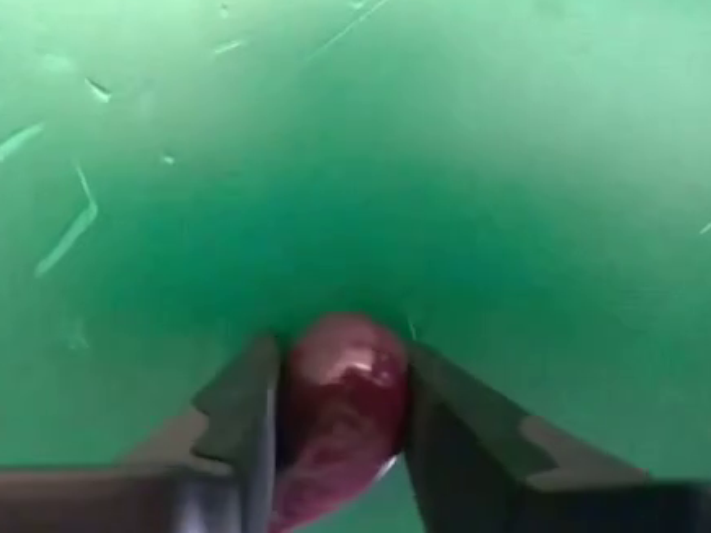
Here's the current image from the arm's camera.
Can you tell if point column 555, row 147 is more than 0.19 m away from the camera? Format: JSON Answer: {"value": false}
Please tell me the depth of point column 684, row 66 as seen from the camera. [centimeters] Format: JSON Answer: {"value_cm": 9.3}
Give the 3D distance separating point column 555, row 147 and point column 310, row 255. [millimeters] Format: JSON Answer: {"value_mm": 47}
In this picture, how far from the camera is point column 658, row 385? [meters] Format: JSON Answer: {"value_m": 0.116}
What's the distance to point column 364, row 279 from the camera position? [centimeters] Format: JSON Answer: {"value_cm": 10.2}
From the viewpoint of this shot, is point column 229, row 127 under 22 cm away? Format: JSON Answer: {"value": true}
